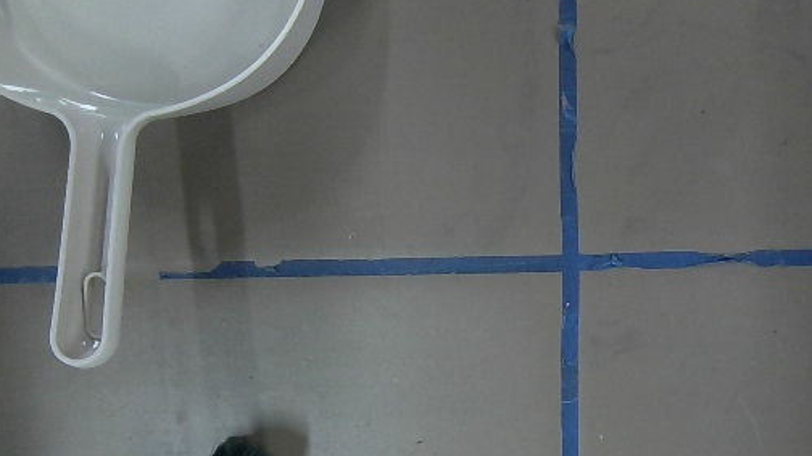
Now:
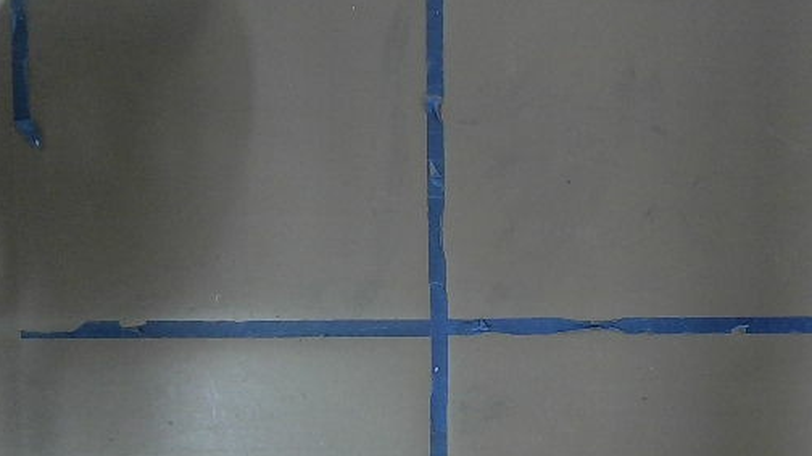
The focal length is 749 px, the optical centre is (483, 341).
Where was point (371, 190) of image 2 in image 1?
[502, 125]
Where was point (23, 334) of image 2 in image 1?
[162, 275]
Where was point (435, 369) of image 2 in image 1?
[566, 304]
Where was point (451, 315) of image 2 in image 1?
[583, 250]
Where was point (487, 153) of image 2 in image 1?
[620, 84]
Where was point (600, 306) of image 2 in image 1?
[732, 239]
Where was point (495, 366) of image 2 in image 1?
[626, 300]
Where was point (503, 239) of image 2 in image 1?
[635, 172]
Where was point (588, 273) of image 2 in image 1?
[722, 205]
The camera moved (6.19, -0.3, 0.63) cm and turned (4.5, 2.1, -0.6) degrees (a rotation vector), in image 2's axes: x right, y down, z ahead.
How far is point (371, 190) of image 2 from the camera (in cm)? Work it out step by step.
In image 1: (502, 125)
Lens distortion: small
Without the rotation = (502, 125) rotated by (-4.5, -2.1, 0.6) degrees = (476, 188)
Shift in x = 476 - 371 = 105 px
Pixels from centre = 476 - 483 = -7 px
Depth = (focal length * move right - pixels from centre * move ahead) / shift = (749 * 6.19 - (-7) * 0.63) / 105 = (4636.31 - (-4.41)) / 105 = 4640.72 / 105 = 44.2 cm
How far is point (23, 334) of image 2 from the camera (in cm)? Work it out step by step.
In image 1: (162, 275)
Lens distortion: small
Without the rotation = (162, 275) rotated by (-4.5, -2.1, 0.6) degrees = (131, 330)
Shift in x = 131 - 23 = 108 px
Pixels from centre = 131 - 483 = -352 px
Depth = (focal length * move right - pixels from centre * move ahead) / shift = (749 * 6.19 - (-352) * 0.63) / 108 = (4636.31 - (-221.76)) / 108 = 4858.07 / 108 = 45.0 cm
